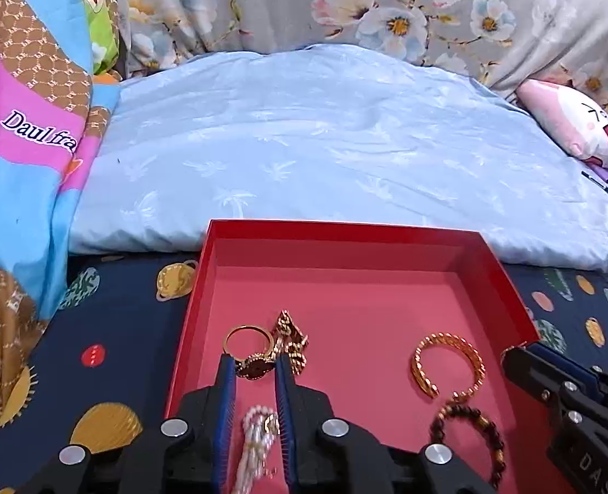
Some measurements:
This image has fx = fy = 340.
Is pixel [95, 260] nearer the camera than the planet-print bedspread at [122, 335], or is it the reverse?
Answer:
the planet-print bedspread at [122, 335]
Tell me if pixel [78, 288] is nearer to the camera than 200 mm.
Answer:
nope
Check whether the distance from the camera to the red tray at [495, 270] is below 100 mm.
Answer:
nope
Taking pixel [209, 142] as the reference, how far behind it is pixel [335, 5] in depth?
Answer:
392 mm
